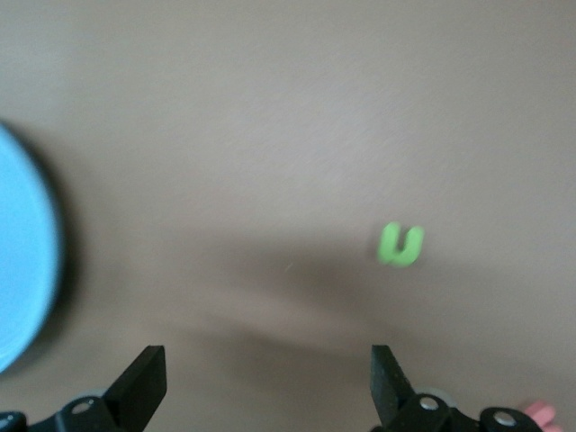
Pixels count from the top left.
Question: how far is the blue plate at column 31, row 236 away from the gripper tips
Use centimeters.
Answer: 18.4 centimeters

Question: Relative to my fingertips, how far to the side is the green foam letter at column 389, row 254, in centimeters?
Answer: right 7.1 centimeters

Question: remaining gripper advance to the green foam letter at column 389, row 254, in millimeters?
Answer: 56 millimeters

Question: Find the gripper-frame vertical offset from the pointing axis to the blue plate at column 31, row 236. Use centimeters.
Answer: up 4.5 centimeters

